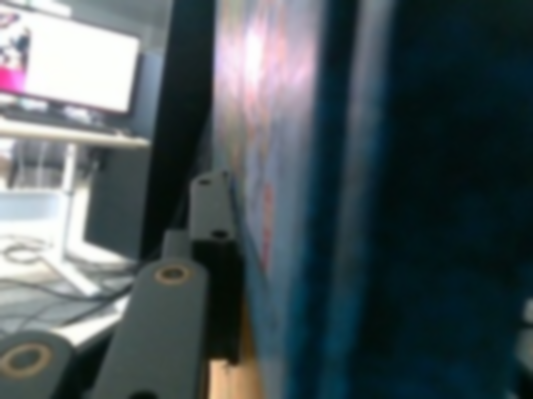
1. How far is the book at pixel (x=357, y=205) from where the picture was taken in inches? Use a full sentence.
By my estimate, the book at pixel (x=357, y=205) is 1.7 inches from the camera.
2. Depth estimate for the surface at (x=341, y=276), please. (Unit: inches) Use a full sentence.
The estimated depth of the surface at (x=341, y=276) from the camera is 1.8 inches.
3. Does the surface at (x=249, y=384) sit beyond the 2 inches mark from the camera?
yes
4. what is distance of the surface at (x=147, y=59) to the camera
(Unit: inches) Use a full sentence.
Relative to the camera, the surface at (x=147, y=59) sits at a depth of 79.9 inches.
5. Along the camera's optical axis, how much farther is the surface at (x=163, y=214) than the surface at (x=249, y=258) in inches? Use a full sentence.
In this image, the surface at (x=163, y=214) is behind the surface at (x=249, y=258) by roughly 76.3 inches.
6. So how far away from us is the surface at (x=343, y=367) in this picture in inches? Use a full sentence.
In this image, the depth of the surface at (x=343, y=367) is roughly 1.8 inches.
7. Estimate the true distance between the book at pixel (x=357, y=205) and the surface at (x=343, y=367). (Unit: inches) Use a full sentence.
The book at pixel (x=357, y=205) and the surface at (x=343, y=367) are 0.7 inches apart.
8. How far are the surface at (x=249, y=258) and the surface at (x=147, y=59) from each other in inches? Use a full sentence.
The surface at (x=249, y=258) and the surface at (x=147, y=59) are 83.8 inches apart.
